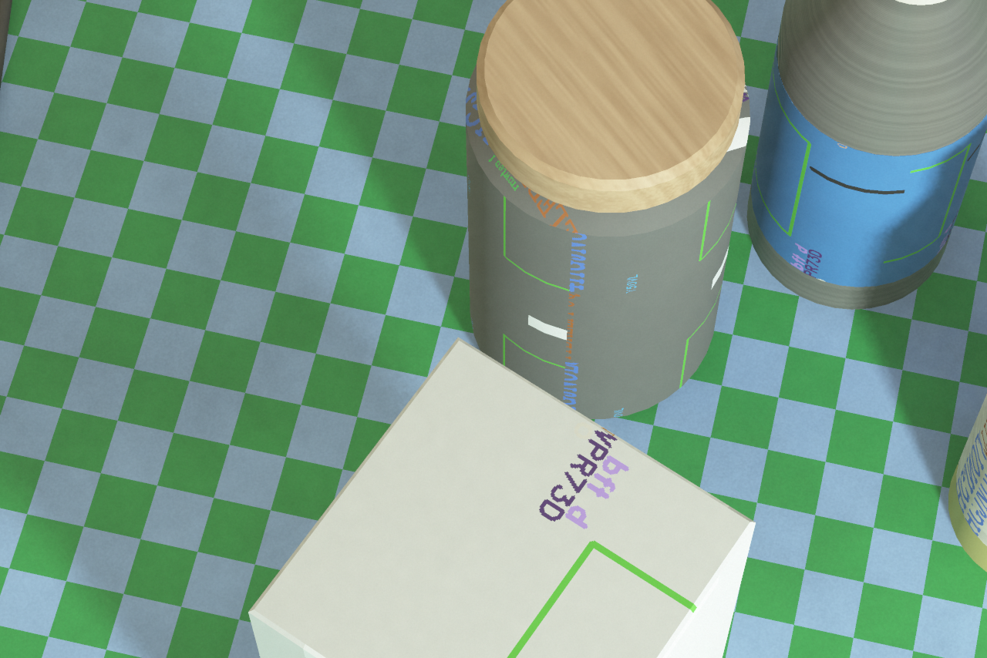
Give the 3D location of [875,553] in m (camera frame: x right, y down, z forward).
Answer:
(0.106, 0.062, 0.725)

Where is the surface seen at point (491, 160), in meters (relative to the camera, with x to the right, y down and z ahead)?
(0.000, -0.041, 0.640)

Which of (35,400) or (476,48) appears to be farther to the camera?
(476,48)

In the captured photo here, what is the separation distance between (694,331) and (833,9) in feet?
0.338

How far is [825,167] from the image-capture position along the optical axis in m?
0.689

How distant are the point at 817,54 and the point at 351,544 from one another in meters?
0.230

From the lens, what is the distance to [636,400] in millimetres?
728

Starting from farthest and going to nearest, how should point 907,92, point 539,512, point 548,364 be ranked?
point 548,364
point 907,92
point 539,512

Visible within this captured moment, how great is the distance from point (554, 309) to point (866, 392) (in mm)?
116

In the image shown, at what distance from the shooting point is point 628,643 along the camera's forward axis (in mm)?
482

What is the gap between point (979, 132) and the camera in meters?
0.685

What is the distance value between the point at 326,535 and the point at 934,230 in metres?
0.287

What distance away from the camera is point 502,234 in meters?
0.658

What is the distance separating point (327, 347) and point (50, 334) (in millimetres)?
80

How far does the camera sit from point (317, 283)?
0.761m

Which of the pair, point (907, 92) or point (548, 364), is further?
point (548, 364)

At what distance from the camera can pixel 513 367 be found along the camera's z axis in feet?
2.375

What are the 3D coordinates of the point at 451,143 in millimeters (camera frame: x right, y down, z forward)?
(-13, -55, 780)

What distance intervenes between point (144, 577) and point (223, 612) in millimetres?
24

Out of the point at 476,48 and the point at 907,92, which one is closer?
the point at 907,92

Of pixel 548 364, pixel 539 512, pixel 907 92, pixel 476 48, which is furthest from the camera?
pixel 476 48

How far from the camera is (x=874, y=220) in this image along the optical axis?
0.706 m

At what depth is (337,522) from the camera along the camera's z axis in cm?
49.2
